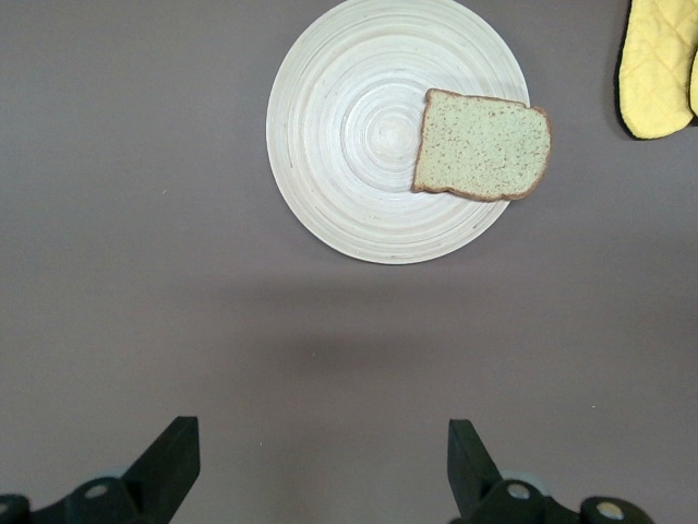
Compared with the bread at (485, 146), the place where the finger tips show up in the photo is lower.
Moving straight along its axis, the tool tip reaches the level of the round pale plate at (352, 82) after 13.8 inches.
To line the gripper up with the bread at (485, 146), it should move 6.3 inches to the right and 6.6 inches up.
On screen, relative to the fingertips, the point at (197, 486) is lower.
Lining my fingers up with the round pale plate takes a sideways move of 0.4 inches to the right.
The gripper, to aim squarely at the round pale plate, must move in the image up.
